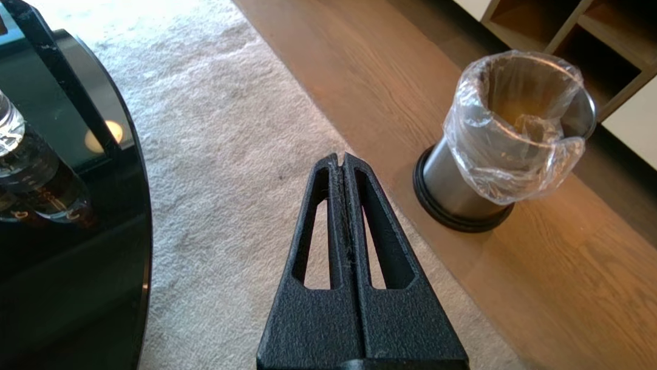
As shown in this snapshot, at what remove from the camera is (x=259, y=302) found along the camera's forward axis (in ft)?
2.424

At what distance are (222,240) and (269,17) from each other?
0.683 m

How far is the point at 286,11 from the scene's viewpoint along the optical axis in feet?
3.784

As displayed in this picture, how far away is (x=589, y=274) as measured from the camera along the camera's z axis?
33.09 inches

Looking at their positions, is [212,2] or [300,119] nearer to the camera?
[300,119]

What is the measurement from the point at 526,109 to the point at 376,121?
0.348 metres

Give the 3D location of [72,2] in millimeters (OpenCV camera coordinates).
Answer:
(-728, -518, 1090)

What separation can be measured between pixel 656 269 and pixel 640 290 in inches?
2.68

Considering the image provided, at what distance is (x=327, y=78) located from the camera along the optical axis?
104.2 cm

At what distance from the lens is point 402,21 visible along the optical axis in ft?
3.867

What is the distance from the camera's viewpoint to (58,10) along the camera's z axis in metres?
1.071

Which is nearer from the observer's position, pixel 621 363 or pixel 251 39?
pixel 621 363

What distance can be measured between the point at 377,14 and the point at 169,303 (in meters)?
0.962

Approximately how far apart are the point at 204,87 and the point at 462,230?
2.281 ft

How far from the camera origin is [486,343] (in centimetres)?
74.7

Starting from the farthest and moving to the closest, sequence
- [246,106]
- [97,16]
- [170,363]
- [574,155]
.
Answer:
[97,16], [246,106], [170,363], [574,155]

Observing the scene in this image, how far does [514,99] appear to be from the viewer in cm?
73.6

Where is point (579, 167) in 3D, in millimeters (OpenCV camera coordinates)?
(589, -39, 969)

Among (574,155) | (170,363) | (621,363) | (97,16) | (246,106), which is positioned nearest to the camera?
(574,155)

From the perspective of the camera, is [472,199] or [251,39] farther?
[251,39]

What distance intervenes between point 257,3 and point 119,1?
393 millimetres

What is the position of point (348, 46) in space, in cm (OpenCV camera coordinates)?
(5.3, -38.0, 110.8)

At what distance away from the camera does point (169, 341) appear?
68.7 cm
